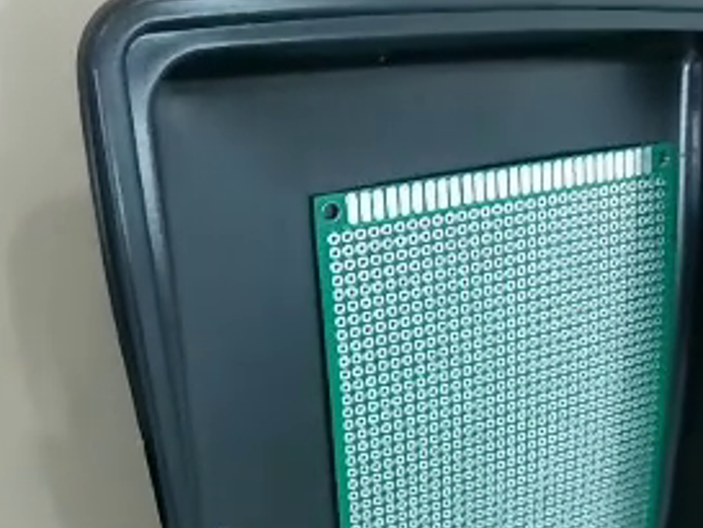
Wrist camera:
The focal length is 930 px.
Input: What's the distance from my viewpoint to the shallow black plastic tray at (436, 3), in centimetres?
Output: 12.6 centimetres
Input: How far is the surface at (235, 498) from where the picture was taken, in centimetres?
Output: 15.4 centimetres
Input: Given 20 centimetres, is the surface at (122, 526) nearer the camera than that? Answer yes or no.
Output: yes
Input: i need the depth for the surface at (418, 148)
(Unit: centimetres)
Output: 15.0 centimetres
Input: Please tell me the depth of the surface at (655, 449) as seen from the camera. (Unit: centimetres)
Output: 19.1 centimetres
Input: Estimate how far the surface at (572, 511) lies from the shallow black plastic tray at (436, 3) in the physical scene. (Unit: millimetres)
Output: 109 millimetres
